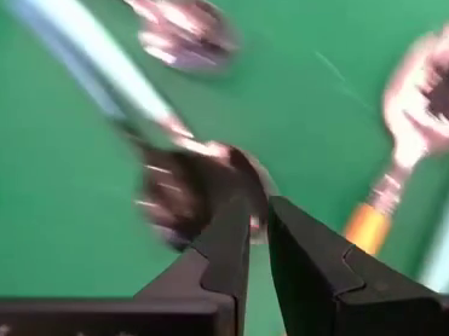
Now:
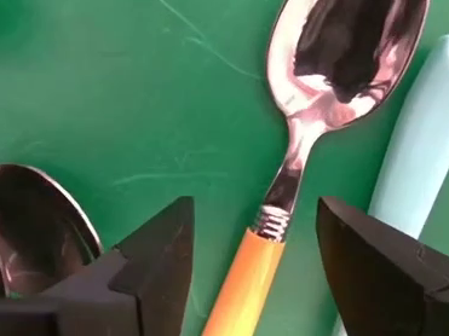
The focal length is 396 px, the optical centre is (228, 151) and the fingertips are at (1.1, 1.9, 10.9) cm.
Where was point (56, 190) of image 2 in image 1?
[251, 167]
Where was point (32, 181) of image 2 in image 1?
[239, 159]
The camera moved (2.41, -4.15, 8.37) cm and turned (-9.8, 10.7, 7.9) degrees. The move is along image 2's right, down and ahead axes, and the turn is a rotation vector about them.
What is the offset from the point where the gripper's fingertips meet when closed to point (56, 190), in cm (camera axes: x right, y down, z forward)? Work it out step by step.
In image 1: (251, 167)
Lens distortion: small
Corrected for the turn = (251, 167) rotated by (9.8, -10.7, -7.9) degrees = (174, 101)
Parallax in x = 174 - 56 = 118 px
Pixels from centre = 174 - 228 = -54 px
Depth = (focal length × move right - pixels from centre × move ahead) / parallax = (396 × 2.41 - (-54) × 8.37) / 118 = (954.36 - (-451.98)) / 118 = 1406.34 / 118 = 11.9 cm
Right of the camera = (x - centre x) × depth / focal length = (56 - 228) × 11.9 / 396 = -5.2 cm
Down from the camera = (y - centre y) × depth / focal length = (190 - 151) × 11.9 / 396 = 1.2 cm
From the fingertips = (right, down, depth) - fingertips = (-5.2, 1.2, 11.9) - (1.1, 1.9, 10.9) = (-6.3, -0.7, 1.0) cm
Between the fingers? no
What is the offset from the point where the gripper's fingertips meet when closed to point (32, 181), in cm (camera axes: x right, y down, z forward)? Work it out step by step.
In image 1: (239, 159)
Lens distortion: small
Corrected for the turn = (239, 159) rotated by (9.8, -10.7, -7.9) degrees = (161, 94)
Parallax in x = 161 - 32 = 129 px
Pixels from centre = 161 - 228 = -67 px
Depth = (focal length × move right - pixels from centre × move ahead) / parallax = (396 × 2.41 - (-67) × 8.37) / 129 = (954.36 - (-560.79)) / 129 = 1515.15 / 129 = 11.7 cm
Right of the camera = (x - centre x) × depth / focal length = (32 - 228) × 11.7 / 396 = -5.8 cm
Down from the camera = (y - centre y) × depth / focal length = (181 - 151) × 11.7 / 396 = 0.9 cm
From the fingertips = (right, down, depth) - fingertips = (-5.8, 0.9, 11.7) - (1.1, 1.9, 10.9) = (-6.9, -1.0, 0.8) cm
Between the fingers? no
